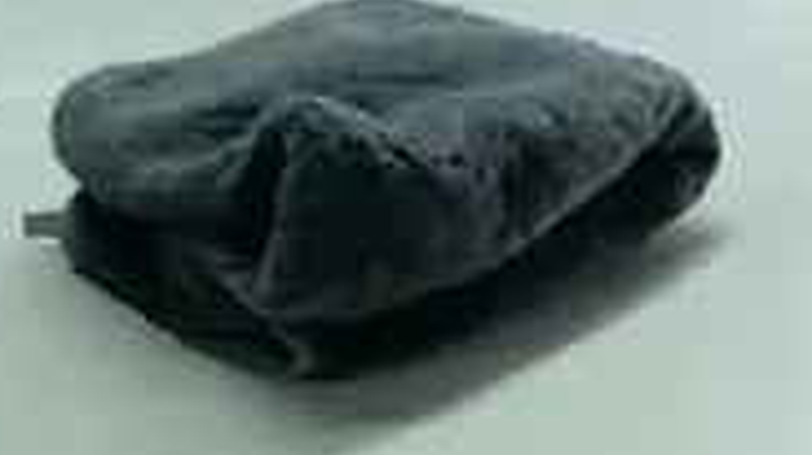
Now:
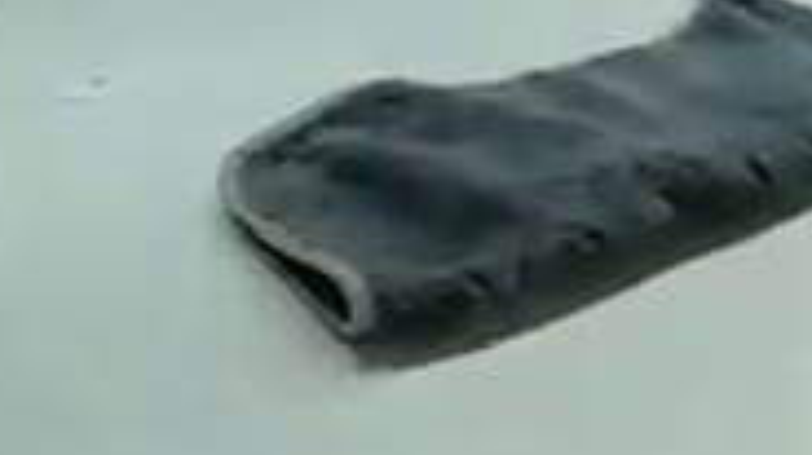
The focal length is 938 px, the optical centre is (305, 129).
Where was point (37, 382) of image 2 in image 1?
out of view
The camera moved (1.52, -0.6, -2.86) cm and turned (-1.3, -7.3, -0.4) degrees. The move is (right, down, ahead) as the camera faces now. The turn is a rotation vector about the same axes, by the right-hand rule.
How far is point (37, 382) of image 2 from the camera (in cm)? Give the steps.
Match in image 1: out of view, so can't triangulate
Depth by eye ≈ 27.7 cm
